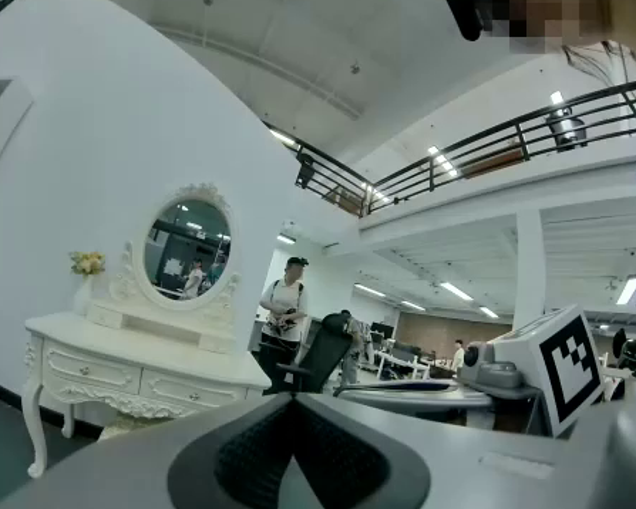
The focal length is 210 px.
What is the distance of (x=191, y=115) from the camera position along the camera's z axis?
3.541ft

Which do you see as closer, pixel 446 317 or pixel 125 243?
pixel 125 243

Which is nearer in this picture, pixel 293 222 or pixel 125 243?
pixel 125 243

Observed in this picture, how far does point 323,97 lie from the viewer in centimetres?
423.4

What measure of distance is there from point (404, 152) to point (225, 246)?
5019mm

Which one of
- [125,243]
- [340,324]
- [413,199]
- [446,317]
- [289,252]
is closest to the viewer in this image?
[125,243]

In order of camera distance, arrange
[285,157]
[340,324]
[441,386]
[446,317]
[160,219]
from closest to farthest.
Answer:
[441,386] < [160,219] < [285,157] < [340,324] < [446,317]

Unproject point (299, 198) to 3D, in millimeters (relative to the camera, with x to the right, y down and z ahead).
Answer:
(-257, -817, 3112)

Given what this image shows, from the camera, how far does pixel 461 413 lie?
0.322 ft

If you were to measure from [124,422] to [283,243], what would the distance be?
3.636 m

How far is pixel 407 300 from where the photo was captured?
16.059 ft

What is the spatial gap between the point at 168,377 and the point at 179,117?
138.1 cm

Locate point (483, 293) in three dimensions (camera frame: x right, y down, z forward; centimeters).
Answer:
(386.6, 76.0, 440.1)

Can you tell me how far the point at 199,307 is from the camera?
0.963 meters

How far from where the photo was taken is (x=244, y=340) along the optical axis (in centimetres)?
106.1

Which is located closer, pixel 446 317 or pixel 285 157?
pixel 285 157

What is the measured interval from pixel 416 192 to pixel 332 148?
2748 millimetres

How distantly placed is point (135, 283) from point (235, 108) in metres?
1.211

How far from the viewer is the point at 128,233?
84.0 centimetres

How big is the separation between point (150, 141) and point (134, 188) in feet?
0.977

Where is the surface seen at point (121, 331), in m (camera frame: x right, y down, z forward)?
(-0.833, 0.300, 0.649)

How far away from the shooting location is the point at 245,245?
1146 mm

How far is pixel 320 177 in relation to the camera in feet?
11.774
